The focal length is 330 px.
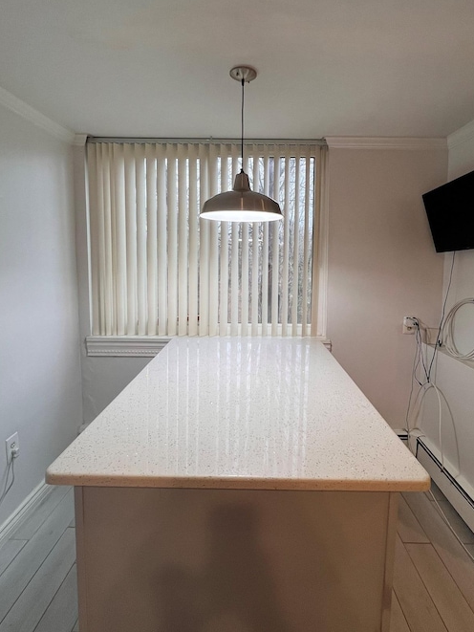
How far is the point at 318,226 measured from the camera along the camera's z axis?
100 inches

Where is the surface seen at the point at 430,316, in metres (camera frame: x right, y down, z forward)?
(1.52, -0.01, 2.54)

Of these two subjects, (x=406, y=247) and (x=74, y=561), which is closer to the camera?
(x=74, y=561)

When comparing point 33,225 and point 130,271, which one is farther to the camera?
point 130,271

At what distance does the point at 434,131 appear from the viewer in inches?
85.7

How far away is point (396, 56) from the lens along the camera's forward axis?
51.9 inches

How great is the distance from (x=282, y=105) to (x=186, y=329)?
1.75 metres

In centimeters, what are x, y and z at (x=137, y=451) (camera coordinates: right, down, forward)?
(-28, 38, 102)

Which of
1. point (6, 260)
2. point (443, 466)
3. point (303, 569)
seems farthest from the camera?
point (443, 466)

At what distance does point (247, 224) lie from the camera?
2577 millimetres

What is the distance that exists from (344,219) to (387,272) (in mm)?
538

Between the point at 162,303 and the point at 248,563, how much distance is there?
198 cm

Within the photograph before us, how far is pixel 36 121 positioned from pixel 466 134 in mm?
2851

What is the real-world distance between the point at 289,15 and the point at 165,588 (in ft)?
6.20

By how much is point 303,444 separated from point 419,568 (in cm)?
134

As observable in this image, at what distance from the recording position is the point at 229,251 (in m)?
2.60

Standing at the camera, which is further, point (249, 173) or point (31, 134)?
point (249, 173)

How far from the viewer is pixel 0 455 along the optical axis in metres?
1.92

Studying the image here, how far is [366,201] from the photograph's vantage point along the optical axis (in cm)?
244

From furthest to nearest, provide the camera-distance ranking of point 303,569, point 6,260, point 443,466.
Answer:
point 443,466, point 6,260, point 303,569

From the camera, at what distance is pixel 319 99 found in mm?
1771

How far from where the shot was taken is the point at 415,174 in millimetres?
2370

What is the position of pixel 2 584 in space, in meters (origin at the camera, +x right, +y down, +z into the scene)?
(-1.10, 1.25, 1.76)
